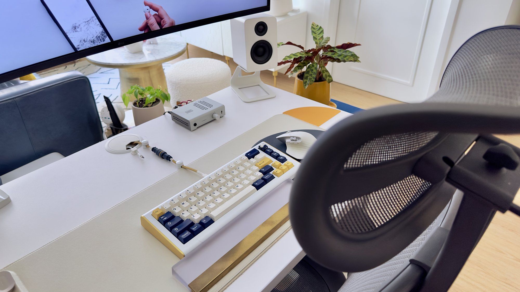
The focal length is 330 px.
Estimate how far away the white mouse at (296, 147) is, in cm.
79.8
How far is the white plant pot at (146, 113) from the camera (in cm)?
128.2
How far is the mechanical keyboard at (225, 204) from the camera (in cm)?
62.9
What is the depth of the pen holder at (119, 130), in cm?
120.3
